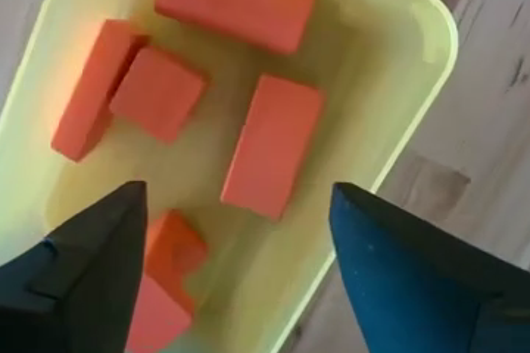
end effector centering move for the orange brick at (162, 87) (cm; count left and down as positive): (2.6, -0.5)
end effector centering move for the yellow tray at (374, 55) (cm; use signs: + is left and down): (-6.5, -1.2)
the orange brick at (162, 87) z-depth (cm): 18.8
